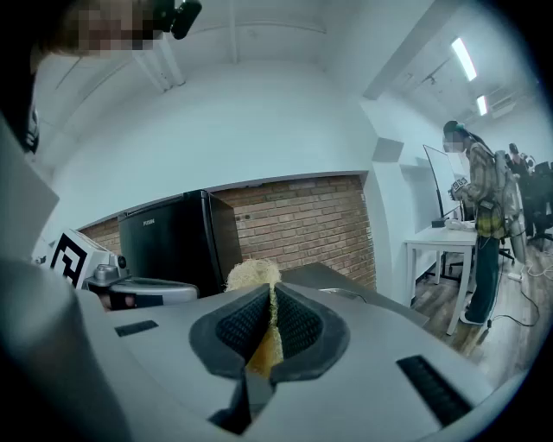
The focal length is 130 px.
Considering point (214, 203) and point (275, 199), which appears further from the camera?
point (275, 199)

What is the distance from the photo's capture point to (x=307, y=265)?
3.105ft

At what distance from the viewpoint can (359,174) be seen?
43.15 inches

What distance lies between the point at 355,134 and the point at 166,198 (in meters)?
1.68

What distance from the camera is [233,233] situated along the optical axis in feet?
2.07

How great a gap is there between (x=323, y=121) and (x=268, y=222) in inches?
40.18

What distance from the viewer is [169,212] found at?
34.3 cm

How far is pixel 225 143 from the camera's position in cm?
84.9

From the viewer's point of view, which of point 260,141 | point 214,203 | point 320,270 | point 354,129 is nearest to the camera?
point 214,203

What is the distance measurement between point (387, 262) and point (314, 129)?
51.07 inches

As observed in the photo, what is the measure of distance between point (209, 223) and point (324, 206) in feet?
2.97

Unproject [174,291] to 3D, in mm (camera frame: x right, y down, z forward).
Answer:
(-116, 87, 119)

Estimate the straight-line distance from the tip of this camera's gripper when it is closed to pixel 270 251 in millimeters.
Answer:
867

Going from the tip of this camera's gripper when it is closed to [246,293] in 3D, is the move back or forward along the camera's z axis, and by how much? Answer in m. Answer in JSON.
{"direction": "back", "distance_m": 0.025}

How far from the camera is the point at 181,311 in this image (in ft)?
0.15

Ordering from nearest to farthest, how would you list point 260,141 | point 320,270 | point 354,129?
point 320,270 → point 260,141 → point 354,129

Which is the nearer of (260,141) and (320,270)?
(320,270)

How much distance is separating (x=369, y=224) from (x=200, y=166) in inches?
58.77

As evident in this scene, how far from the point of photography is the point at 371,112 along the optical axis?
2.634 feet

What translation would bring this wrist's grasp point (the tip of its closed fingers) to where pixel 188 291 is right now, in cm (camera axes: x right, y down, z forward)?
(-9.6, 3.7, 2.2)

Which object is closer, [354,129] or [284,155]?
[284,155]

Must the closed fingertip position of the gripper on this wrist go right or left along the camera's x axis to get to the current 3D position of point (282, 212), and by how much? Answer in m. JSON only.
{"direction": "right", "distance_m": 0.069}

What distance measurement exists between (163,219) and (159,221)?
19mm

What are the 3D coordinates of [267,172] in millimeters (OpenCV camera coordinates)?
(-44, -309, 863)

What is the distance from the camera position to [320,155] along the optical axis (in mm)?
925

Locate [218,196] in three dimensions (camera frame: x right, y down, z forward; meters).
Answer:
(-0.428, -0.161, 0.951)

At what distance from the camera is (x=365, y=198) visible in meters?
1.07
